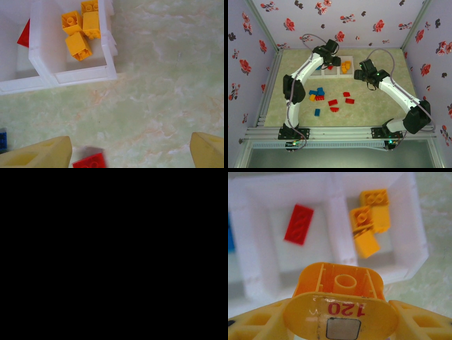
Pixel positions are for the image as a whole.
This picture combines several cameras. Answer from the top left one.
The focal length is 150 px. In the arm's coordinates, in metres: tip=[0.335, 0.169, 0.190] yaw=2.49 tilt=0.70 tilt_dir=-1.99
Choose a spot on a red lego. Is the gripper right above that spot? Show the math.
Red lego: at (89, 165)
Where the gripper would land: (150, 127)
Gap right in the picture ≈ -0.101 m
Gap up in the picture ≈ -0.057 m
Picture right, in the arm's axes = (cos(yaw), sin(yaw)) = (cos(2.49), sin(2.49)) = (-0.795, 0.606)
Picture up, in the arm's axes = (-sin(yaw), cos(yaw)) = (-0.606, -0.795)
Move = gap right × picture right + gap up × picture up = -0.101 × (-0.795, 0.606) + (-0.057) × (-0.606, -0.795) = (0.115, -0.016) m
Target = tip + move = (0.335, 0.169) + (0.115, -0.016) = (0.450, 0.153) m
Length of the move = √(0.115² + (-0.016)²) = 0.116 m
Lined up (within 0.02 m)? 0.116 ≥ 0.02, so no
